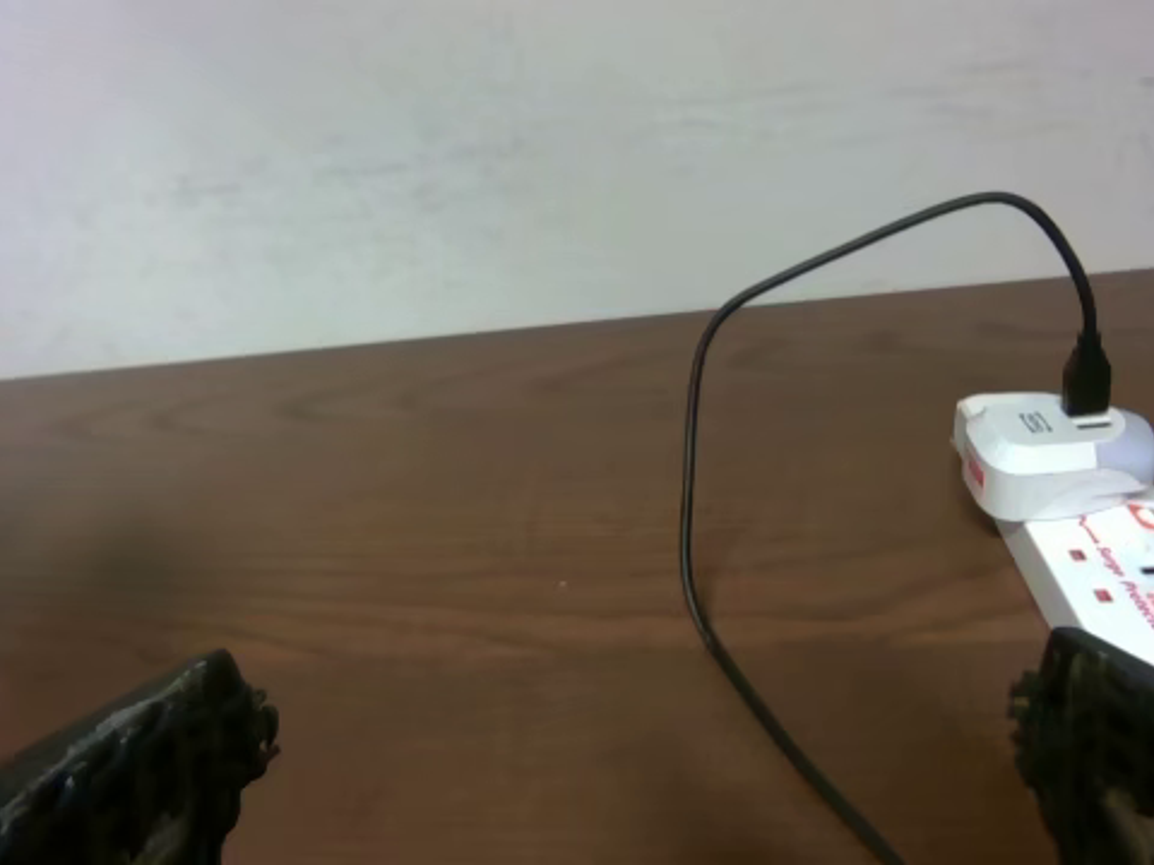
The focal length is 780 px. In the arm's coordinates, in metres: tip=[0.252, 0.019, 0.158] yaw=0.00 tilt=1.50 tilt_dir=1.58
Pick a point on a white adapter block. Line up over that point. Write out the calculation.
White adapter block: at (1128, 580)
Where the gripper would land: below the picture
Error right in the picture ≈ 0.166 m
Error up in the picture ≈ 0.158 m
Picture right, in the arm's axes = (cos(yaw), sin(yaw)) = (cos(0.00), sin(0.00)) = (1.000, 0.000)
Picture up, in the arm's axes = (-sin(yaw), cos(yaw)) = (0.000, 1.000)
Move = error right × picture right + error up × picture up = 0.166 × (1.000, 0.000) + 0.158 × (0.000, 1.000) = (0.166, 0.158) m
Target = tip + move = (0.252, 0.019) + (0.166, 0.158) = (0.418, 0.177) m
Length of the move = √(0.166² + 0.158²) = 0.229 m
Lined up before moving (within 0.02 m)? 0.229 ≥ 0.02, so no
